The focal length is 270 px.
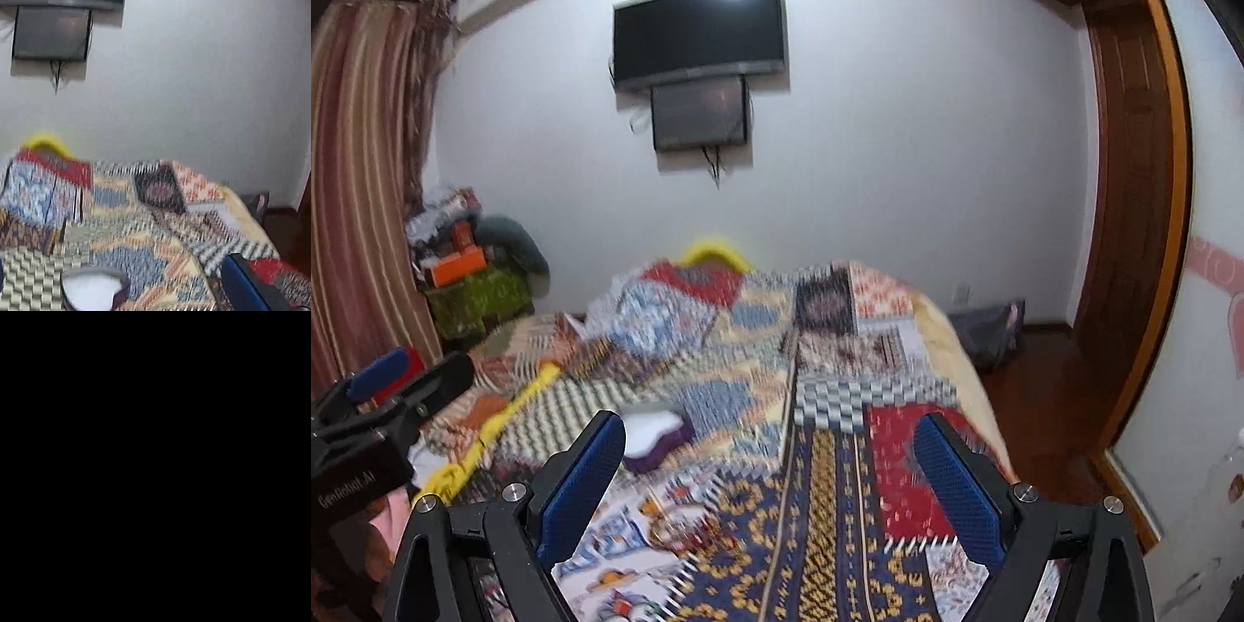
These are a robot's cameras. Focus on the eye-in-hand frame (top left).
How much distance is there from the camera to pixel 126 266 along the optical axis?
42.1cm

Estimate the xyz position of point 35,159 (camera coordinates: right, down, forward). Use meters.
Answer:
(-0.350, 0.008, 0.747)

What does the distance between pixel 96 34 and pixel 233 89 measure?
93.9 centimetres

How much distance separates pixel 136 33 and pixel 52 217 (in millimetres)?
1212

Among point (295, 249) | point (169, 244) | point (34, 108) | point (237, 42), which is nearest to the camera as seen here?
point (169, 244)

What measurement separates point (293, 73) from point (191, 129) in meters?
0.993

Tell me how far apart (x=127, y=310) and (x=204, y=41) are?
5.236 ft

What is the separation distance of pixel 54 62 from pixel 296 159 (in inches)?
77.82

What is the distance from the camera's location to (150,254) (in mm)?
461

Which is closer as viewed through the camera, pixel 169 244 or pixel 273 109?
pixel 169 244

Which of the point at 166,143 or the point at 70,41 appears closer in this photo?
the point at 70,41

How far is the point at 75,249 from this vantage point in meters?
0.491

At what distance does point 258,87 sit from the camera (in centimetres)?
180.0

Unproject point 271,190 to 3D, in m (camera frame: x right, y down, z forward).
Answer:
(0.986, 0.269, 2.134)

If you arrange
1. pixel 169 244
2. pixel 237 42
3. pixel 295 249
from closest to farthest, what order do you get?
pixel 169 244 < pixel 237 42 < pixel 295 249

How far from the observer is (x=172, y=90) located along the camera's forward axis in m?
1.617

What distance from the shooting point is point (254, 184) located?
2.044m

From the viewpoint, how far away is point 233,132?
6.031 feet

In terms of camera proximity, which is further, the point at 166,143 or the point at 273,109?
the point at 273,109

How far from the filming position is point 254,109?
1.840m

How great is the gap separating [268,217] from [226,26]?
153.9cm

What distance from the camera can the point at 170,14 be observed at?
1.475 meters

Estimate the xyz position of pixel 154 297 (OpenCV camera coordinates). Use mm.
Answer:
(4, 201, 351)
